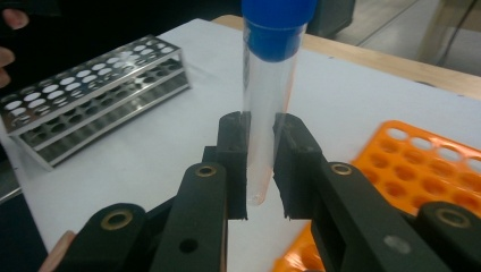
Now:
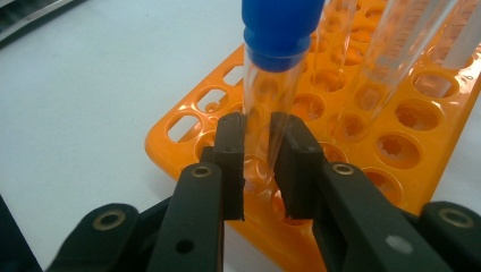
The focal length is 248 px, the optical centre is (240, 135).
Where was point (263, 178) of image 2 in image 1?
moved
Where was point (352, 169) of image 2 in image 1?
on the gripper
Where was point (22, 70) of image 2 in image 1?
[95, 182]
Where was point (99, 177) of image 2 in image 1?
out of view
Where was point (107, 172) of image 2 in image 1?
out of view
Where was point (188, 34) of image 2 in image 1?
hidden
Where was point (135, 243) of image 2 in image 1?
on the gripper
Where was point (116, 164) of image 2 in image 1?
out of view
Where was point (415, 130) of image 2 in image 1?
out of view
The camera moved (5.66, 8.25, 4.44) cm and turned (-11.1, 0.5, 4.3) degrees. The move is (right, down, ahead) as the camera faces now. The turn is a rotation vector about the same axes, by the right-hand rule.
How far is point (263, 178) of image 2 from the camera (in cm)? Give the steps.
Match in image 1: it moved, so can't triangulate
Depth ≈ 9.0 cm
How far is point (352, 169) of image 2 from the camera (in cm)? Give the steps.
Match in image 1: it moves with the camera, so can't triangulate
Depth ≈ 7.4 cm
